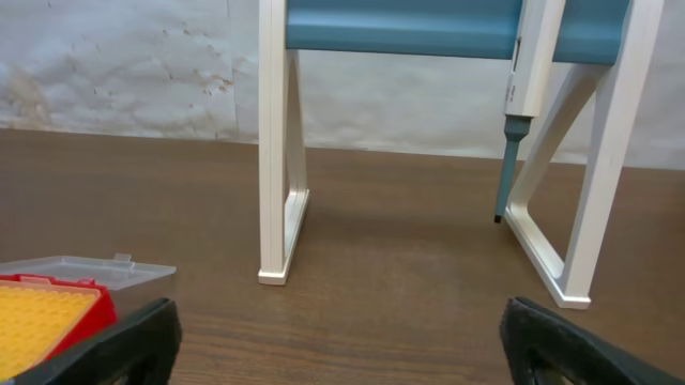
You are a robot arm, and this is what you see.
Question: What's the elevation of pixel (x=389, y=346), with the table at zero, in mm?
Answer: About 0 millimeters.

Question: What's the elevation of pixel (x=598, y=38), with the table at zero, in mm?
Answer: About 226 millimeters.

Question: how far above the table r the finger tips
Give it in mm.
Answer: About 174 millimeters.

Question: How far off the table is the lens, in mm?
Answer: About 250 millimeters.

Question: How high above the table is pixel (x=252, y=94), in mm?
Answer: About 89 millimeters.

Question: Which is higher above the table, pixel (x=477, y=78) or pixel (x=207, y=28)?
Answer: Pixel (x=207, y=28).

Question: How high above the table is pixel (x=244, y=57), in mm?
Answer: About 149 millimeters.

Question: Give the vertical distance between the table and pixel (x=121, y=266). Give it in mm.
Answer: About 0 millimeters.

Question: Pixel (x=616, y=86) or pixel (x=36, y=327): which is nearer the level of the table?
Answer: Pixel (x=36, y=327).

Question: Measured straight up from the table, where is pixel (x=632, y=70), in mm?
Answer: About 205 millimeters.

